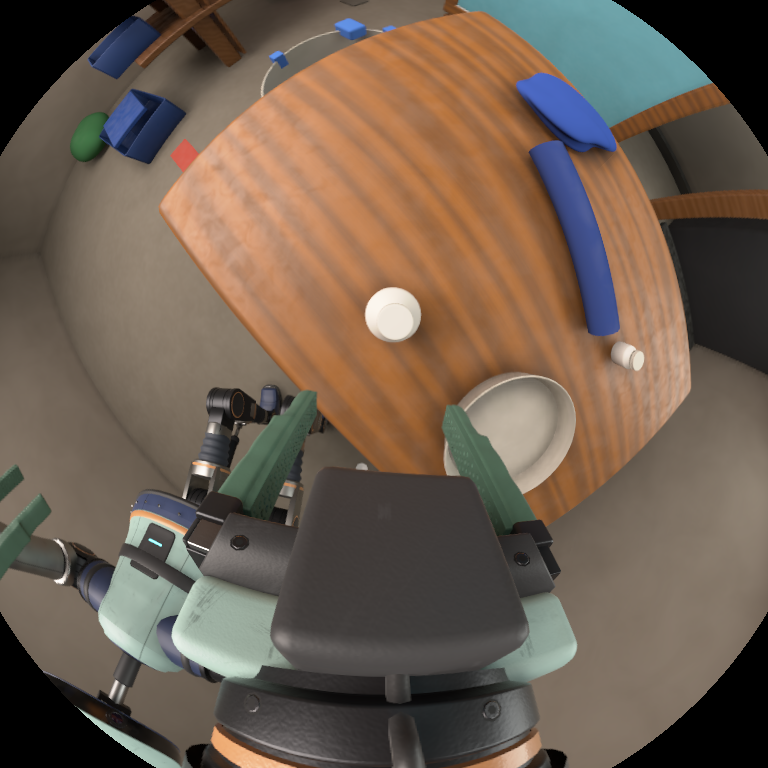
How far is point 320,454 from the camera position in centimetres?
136.9

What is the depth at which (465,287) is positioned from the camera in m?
0.35

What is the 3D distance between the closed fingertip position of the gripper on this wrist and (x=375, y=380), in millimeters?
227

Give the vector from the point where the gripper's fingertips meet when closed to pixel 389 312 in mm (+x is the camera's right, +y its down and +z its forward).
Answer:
(6, -77, 56)

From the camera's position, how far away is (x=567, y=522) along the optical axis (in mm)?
1209

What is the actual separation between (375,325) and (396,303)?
1.63 inches

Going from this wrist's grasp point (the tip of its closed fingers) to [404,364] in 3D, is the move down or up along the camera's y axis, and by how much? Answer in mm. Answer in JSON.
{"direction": "up", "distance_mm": 44}

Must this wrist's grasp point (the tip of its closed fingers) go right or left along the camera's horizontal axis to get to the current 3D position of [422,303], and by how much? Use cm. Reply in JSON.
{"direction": "right", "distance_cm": 5.4}

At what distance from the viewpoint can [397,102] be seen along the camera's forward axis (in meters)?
0.24

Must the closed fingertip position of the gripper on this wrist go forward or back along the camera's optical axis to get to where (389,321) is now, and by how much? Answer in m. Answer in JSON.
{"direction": "forward", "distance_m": 0.058}

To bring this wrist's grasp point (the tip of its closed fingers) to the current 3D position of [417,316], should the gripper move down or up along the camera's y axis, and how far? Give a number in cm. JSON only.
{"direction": "up", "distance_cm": 8.6}

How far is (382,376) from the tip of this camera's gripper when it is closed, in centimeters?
22.5

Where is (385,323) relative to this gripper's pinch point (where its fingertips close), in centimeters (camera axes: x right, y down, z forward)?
(0.3, -6.8, 5.9)

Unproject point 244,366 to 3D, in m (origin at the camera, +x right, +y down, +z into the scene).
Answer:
(-0.684, -0.086, 1.197)

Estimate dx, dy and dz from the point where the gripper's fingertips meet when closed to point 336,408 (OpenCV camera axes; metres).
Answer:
(-0.072, 0.021, 0.242)

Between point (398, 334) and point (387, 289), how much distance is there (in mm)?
67

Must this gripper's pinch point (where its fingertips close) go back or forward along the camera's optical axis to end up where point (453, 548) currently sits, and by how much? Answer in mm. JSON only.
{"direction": "back", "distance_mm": 135}

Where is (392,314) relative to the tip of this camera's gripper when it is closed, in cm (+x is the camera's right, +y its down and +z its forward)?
(0.9, -7.6, 5.6)

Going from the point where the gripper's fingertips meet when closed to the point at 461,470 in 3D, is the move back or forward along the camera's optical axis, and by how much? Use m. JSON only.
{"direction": "back", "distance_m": 0.045}
